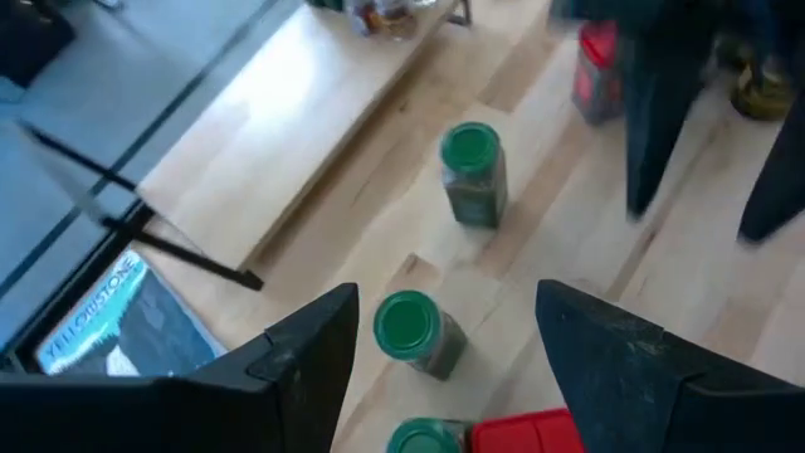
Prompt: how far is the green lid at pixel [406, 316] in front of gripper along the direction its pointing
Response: 12.8 cm

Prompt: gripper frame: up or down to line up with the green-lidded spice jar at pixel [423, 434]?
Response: down

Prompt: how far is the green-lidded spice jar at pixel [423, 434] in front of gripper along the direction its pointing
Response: 7.9 cm

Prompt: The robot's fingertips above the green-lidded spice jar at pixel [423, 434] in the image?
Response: yes

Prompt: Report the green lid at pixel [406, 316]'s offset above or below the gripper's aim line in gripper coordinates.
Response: down: 8.5 cm

